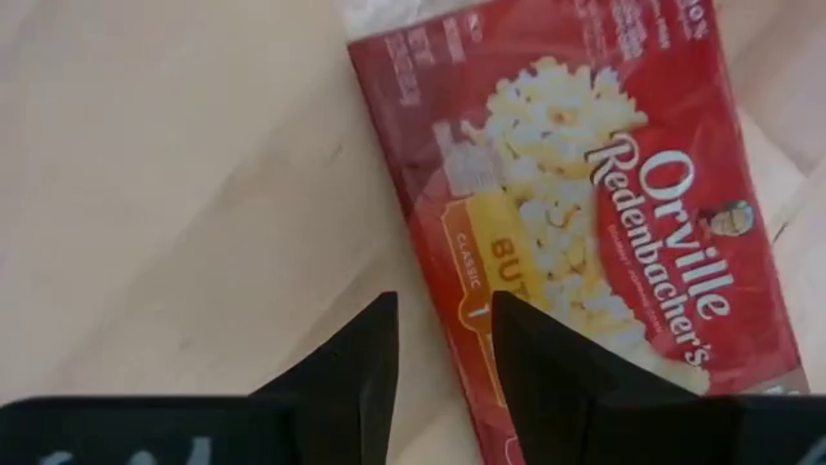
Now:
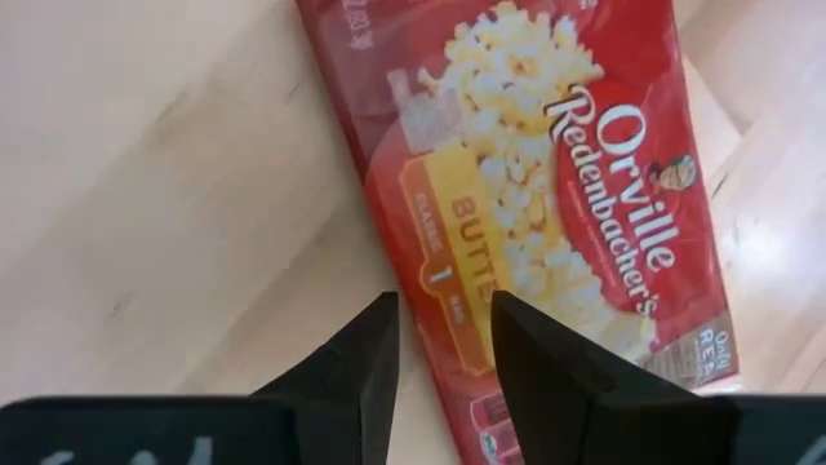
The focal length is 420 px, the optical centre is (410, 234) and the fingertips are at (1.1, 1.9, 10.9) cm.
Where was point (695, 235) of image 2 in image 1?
[754, 283]
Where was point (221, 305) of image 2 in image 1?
[274, 340]
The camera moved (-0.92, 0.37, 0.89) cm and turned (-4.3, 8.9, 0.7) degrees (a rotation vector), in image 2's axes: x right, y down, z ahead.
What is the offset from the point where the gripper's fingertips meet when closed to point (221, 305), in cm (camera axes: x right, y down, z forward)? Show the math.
In image 1: (274, 340)
Lens distortion: small
With the camera's turn undone = (274, 340) rotated by (4.3, -8.9, -0.7) degrees = (202, 315)
Parallax in x = 202 - 221 = -19 px
Pixels from centre = 202 - 410 = -208 px
Depth = (focal length × move right - pixels from centre × move ahead) / parallax = (420 × (-0.92) - (-208) × 0.89) / (-19) = (-386.4 - (-185.12)) / (-19) = -201.28 / (-19) = 10.6 cm
Right of the camera = (x - centre x) × depth / focal length = (221 - 410) × 10.6 / 420 = -4.8 cm
Down from the camera = (y - centre y) × depth / focal length = (305 - 234) × 10.6 / 420 = 1.8 cm
Offset = (right, down, depth) - fingertips = (-4.8, 1.8, 10.6) - (1.1, 1.9, 10.9) = (-5.9, -0.1, -0.3) cm
Is that point where the fingertips would close? no
